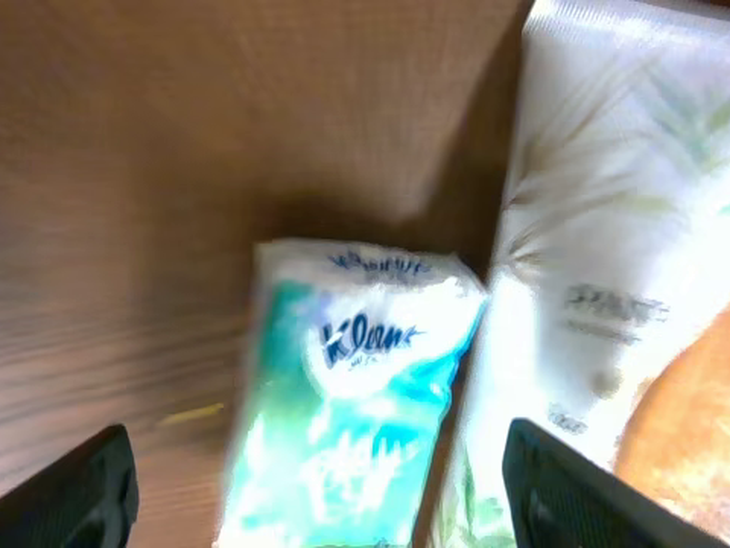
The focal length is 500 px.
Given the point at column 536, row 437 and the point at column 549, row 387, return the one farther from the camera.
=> the point at column 549, row 387
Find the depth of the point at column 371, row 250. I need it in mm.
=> 109 millimetres
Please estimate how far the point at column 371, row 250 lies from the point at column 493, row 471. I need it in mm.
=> 63 millimetres
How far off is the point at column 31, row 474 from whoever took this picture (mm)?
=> 121 millimetres
